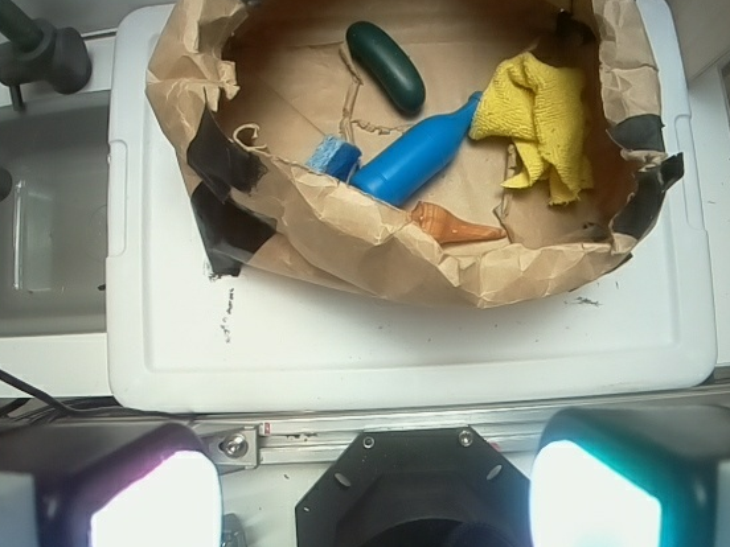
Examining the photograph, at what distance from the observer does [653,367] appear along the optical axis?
30.4cm

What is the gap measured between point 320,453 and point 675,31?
0.43 metres

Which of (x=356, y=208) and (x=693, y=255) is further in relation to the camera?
(x=693, y=255)

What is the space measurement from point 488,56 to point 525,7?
44 mm

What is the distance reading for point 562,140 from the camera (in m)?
0.29

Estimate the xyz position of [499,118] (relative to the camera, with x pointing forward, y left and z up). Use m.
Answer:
(0.304, -0.093, 0.108)

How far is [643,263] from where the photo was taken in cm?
31.5

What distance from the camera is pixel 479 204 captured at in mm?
315

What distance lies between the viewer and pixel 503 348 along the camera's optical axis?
30.5 cm

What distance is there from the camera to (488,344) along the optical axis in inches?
12.02

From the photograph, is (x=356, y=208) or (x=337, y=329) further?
(x=337, y=329)

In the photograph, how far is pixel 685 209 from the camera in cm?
31.7

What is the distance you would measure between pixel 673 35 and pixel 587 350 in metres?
0.26

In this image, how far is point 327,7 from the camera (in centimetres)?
31.8

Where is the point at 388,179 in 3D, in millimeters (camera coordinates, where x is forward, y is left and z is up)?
(290, -15, 62)

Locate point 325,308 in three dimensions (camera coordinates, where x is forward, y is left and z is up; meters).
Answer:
(0.308, 0.028, -0.025)

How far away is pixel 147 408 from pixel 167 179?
168mm

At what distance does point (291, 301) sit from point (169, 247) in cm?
9.8

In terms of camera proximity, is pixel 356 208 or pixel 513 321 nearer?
pixel 356 208

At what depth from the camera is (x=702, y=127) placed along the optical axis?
0.33 metres

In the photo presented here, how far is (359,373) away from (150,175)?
212 mm
